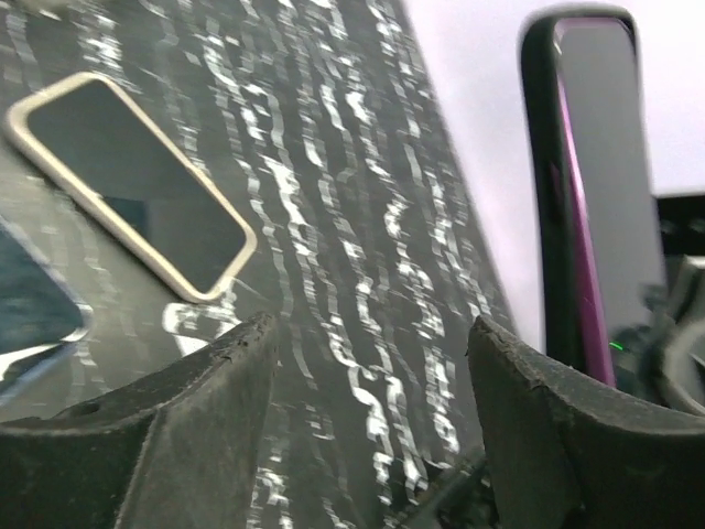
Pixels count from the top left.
<question>For the spot at pixel (74, 388) and the spot at pixel (270, 128), whose distance to the camera is larger?
A. the spot at pixel (74, 388) B. the spot at pixel (270, 128)</question>
<answer>B.</answer>
<question>From where this photo was taken, how far away is the spot at pixel (410, 245)?
A. 19 centimeters B. 94 centimeters C. 33 centimeters D. 55 centimeters</question>
<answer>D.</answer>
<question>The spot at pixel (324, 244) — depth?
A. 24 centimeters B. 44 centimeters C. 79 centimeters D. 14 centimeters</question>
<answer>B.</answer>
<question>Looking at this photo, what's the depth of the spot at pixel (185, 118)?
A. 23 centimeters B. 37 centimeters</question>
<answer>B.</answer>
